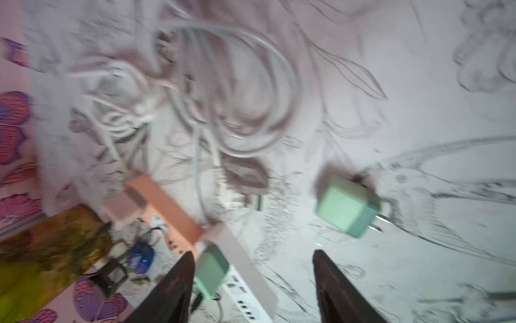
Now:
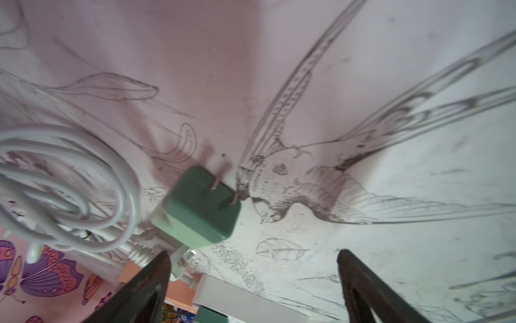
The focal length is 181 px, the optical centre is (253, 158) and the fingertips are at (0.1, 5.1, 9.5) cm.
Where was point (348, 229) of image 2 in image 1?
[400, 234]
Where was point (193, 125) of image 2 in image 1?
[380, 126]
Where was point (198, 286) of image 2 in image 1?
[215, 229]
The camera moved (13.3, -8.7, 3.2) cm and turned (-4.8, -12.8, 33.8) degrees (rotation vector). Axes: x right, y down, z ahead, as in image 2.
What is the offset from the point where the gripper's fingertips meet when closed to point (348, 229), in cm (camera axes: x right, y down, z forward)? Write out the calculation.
Same point in image 1: (400, 234)
Lens distortion: small
Without the rotation = (400, 234) rotated by (4.8, 12.8, -33.8) degrees = (500, 104)
Parallax in x = 500 − 348 = 152 px
Pixels from centre = 500 − 253 = 247 px
Depth = (focal length × move right − pixels from centre × move ahead) ÷ parallax = (181 × 13.3 − 247 × 3.2) ÷ 152 = (2407.3 − 790.4) ÷ 152 = 1616.9 ÷ 152 = 10.6 cm
Right of the camera ≈ 5.6 cm
Down from the camera ≈ 3.9 cm
From the fingertips = (right, down, depth) − fingertips = (5.6, 3.9, 10.6) − (0.1, 5.1, 9.5) = (5.5, -1.2, 1.1) cm
Between the fingers? no
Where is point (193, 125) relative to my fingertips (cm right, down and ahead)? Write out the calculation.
Same point in image 1: (380, 126)
Lens distortion: small
Without the rotation = (380, 126) rotated by (4.8, 12.8, -33.8) degrees = (399, 8)
Parallax in x = 399 − 193 = 206 px
Pixels from centre = 399 − 253 = 146 px
Depth = (focal length × move right − pixels from centre × move ahead) ÷ parallax = (181 × 13.3 − 146 × 3.2) ÷ 206 = (2407.3 − 467.2) ÷ 206 = 1940.1 ÷ 206 = 9.4 cm
Right of the camera = (x − centre x) × depth ÷ focal length = (193 − 253) × 9.4 ÷ 181 = -3.1 cm
Down from the camera = (y − centre y) × depth ÷ focal length = (125 − 158) × 9.4 ÷ 181 = -1.7 cm
From the fingertips = (right, down, depth) − fingertips = (-3.1, -1.7, 9.4) − (0.1, 5.1, 9.5) = (-3.2, -6.8, -0.1) cm
Between the fingers? no
